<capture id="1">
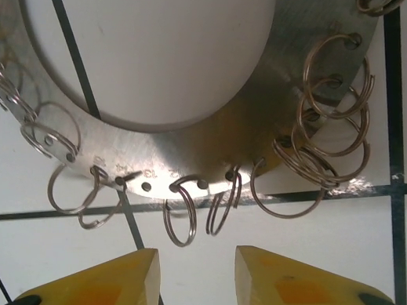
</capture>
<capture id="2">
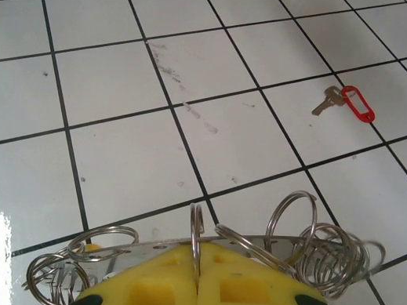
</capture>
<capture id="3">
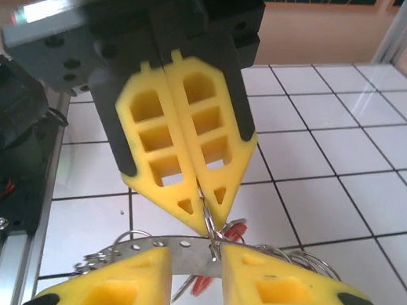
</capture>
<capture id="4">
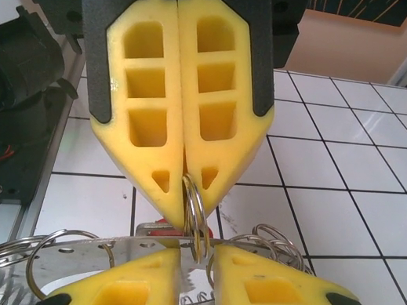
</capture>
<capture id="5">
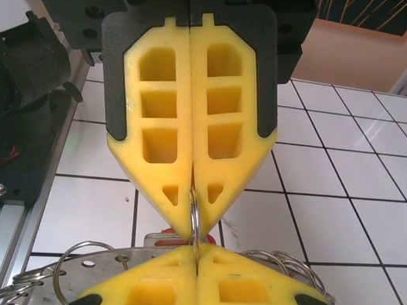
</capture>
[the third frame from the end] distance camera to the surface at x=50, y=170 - 0.415 m
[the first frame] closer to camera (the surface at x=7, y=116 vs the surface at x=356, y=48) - the surface at x=356, y=48
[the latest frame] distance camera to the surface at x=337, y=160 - 0.504 m
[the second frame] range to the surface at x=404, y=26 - 0.436 m
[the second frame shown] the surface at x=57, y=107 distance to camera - 0.285 m
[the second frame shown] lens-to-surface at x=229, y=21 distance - 0.385 m
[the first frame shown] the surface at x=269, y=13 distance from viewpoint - 0.091 m
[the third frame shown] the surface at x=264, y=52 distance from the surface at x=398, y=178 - 0.382 m
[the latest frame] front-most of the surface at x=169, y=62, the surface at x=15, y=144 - the surface at x=169, y=62
